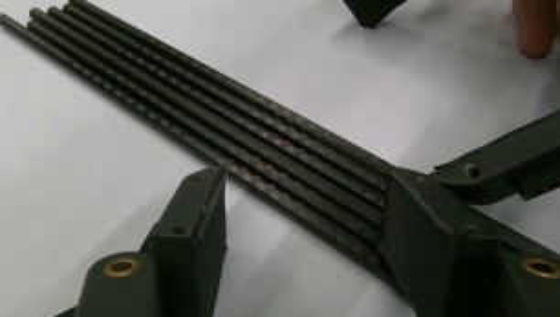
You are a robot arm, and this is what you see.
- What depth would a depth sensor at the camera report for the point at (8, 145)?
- ~11.9 centimetres
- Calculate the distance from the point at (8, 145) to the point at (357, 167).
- ~10.8 centimetres
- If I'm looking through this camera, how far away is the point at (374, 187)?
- ~12.2 centimetres
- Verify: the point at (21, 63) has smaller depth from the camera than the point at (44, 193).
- No
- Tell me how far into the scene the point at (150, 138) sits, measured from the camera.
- ~12.7 centimetres
